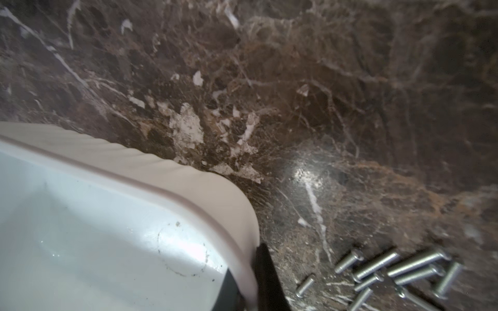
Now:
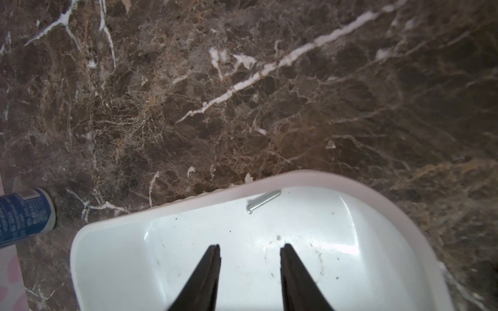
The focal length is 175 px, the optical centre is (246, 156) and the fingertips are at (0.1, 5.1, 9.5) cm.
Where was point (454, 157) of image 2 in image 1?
[399, 167]
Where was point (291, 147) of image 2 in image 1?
[260, 66]
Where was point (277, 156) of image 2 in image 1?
[240, 69]
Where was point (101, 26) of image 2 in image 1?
out of view
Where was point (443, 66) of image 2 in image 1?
[491, 64]
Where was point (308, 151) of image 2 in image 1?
[276, 83]
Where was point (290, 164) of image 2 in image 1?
[249, 88]
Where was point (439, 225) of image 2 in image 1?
[343, 206]
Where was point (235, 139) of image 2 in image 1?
[195, 11]
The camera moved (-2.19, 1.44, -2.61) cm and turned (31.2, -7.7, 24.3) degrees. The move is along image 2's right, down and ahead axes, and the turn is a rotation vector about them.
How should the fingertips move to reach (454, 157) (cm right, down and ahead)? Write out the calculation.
In image 1: (399, 167)
Lens distortion: small
Corrected for the turn = (399, 167) rotated by (-31.2, 7.7, -24.3) degrees = (474, 189)
Disparity in y = 189 - 157 = 32 px
Pixels from centre = 189 - 156 = 33 px
Depth = (focal length * move down - pixels from centre * move ahead) / disparity = (175 * 1.44 - 33 * (-2.61)) / 32 = (252 - (-86.13)) / 32 = 338.13 / 32 = 10.6 cm
Right of the camera = (x - centre x) * depth / focal length = (454 - 246) * 10.6 / 175 = 12.6 cm
Down from the camera = (y - centre y) * depth / focal length = (157 - 156) * 10.6 / 175 = 0.1 cm
From the fingertips = (right, down, depth) - fingertips = (12.6, 0.1, 10.6) - (0.1, 5.1, 9.5) = (12.5, -5.0, 1.1) cm
Between the fingers? no
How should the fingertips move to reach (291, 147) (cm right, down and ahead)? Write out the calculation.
In image 1: (260, 66)
Lens distortion: small, but non-square pixels can throw off triangulation
Estimated depth ≈ 14.1 cm
Right of the camera = (x - centre x) * depth / focal length = (291 - 246) * 14.1 / 175 = 3.6 cm
Down from the camera = (y - centre y) * depth / focal length = (147 - 156) * 14.1 / 175 = -0.7 cm
From the fingertips = (right, down, depth) - fingertips = (3.6, -0.7, 14.1) - (0.1, 5.1, 9.5) = (3.5, -5.8, 4.6) cm
Between the fingers? no
